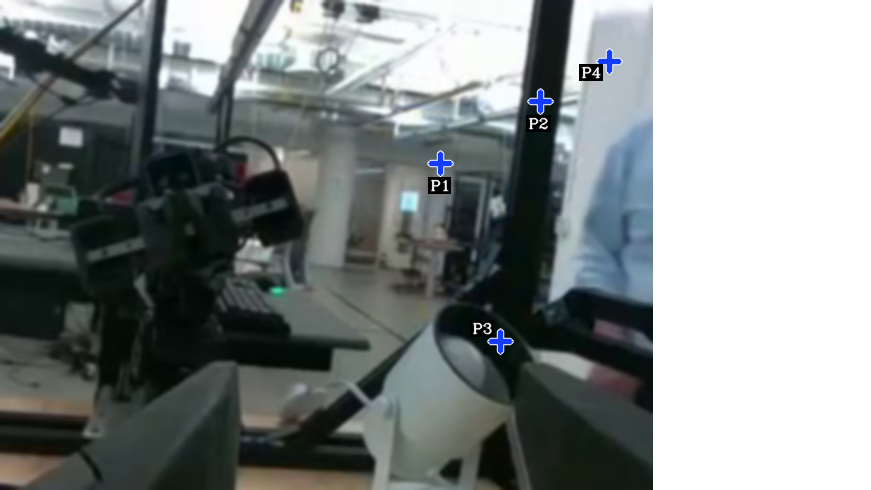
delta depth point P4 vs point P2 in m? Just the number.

3.14

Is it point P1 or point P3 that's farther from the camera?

point P1

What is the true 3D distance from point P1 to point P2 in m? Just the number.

4.64

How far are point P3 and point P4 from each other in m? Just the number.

3.70

